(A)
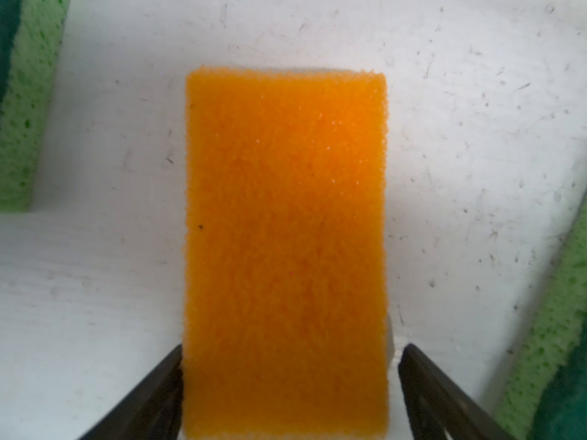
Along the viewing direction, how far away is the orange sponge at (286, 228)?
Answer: 8.2 cm
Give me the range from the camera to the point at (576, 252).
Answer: 10.0 cm
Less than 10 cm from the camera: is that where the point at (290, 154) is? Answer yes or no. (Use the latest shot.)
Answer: Yes
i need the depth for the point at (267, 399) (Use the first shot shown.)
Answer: 8.1 cm
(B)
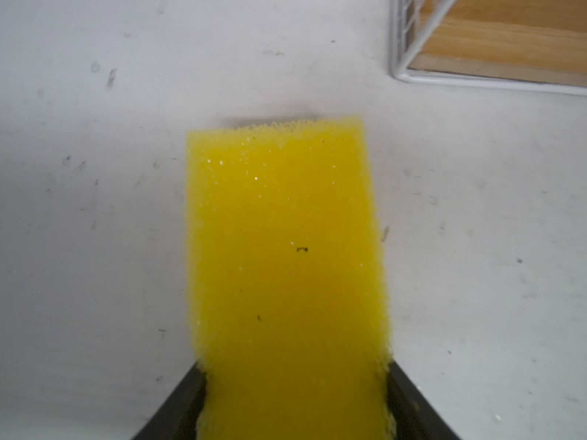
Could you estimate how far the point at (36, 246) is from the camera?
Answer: 11.6 cm
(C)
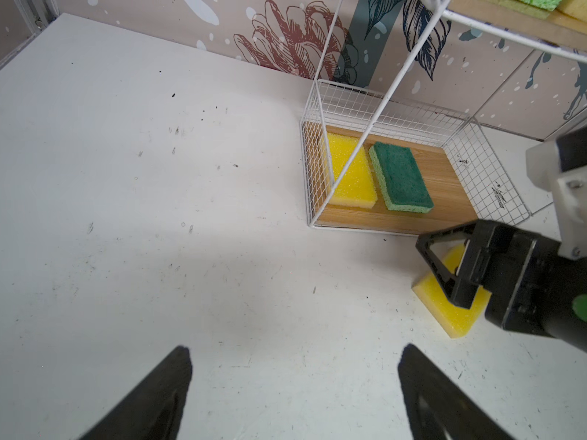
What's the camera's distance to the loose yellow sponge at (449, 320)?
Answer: 29.9 cm
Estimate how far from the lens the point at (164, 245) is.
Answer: 27.4 cm
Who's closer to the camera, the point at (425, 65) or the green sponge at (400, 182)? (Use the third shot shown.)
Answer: The green sponge at (400, 182)
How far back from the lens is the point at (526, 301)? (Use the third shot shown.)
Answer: 17.1 cm
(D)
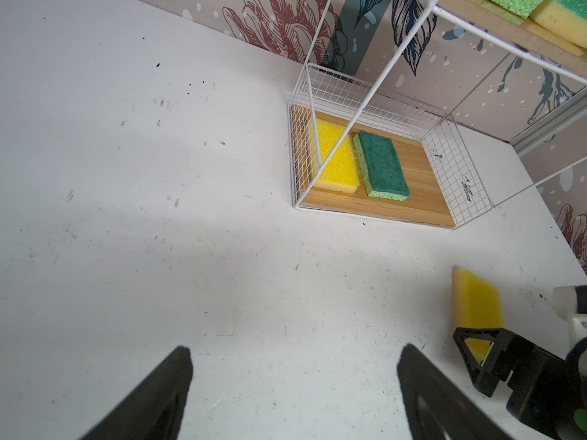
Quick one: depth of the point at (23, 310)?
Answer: 20.4 cm
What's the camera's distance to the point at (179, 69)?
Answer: 38.5 cm
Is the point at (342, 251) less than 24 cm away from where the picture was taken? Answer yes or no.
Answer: No
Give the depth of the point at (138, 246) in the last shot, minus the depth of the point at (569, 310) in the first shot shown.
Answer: 16.0 cm
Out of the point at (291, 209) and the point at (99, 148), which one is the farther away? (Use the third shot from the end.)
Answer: The point at (99, 148)
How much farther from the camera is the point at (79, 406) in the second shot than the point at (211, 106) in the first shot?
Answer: 2.8 cm
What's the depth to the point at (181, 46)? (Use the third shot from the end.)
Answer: 13.1 cm
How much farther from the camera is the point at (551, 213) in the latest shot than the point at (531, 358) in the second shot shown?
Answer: 54.1 cm
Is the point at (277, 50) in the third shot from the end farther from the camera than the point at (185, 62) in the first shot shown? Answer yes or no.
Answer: Yes
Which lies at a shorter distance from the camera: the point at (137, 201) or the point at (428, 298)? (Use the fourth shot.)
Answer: The point at (137, 201)
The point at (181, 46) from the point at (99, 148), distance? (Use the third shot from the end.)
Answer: 6.5 cm
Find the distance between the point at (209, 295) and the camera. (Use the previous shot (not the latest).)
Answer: 26.0 cm
